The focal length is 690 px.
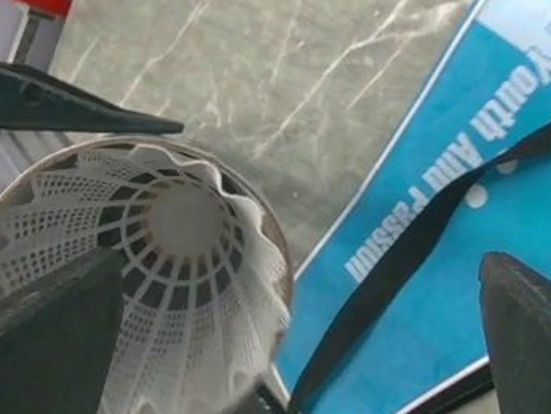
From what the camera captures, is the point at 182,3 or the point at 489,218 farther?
the point at 182,3

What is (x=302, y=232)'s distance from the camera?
450 mm

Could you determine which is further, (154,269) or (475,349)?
(475,349)

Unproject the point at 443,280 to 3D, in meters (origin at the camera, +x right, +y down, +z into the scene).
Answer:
(0.089, 0.038, 0.362)

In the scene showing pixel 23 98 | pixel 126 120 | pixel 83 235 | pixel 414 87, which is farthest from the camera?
pixel 414 87

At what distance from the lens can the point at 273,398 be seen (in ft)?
1.532

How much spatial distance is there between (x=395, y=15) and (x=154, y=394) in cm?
30.3

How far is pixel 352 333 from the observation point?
0.393 metres

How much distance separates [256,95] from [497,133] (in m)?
0.196

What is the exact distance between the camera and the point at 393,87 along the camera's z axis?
40.1cm

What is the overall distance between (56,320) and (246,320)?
58mm

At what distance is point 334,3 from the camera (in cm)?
43.5

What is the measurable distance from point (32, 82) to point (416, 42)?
220mm

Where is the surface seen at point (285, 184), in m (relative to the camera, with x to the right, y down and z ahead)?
(0.007, -0.015, 0.462)

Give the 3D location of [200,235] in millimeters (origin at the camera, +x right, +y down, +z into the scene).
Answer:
(-19, 7, 185)

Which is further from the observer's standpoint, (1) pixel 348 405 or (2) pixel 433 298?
(1) pixel 348 405

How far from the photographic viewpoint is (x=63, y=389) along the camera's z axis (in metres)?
0.120

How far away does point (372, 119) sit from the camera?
0.412 m

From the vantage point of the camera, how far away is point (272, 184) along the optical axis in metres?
0.470

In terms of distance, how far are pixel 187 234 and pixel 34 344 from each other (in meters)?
0.079

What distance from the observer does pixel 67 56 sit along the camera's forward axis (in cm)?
67.4

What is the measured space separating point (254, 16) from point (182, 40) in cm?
8.2

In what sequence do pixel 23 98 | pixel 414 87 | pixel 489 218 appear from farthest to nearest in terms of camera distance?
pixel 414 87 → pixel 489 218 → pixel 23 98
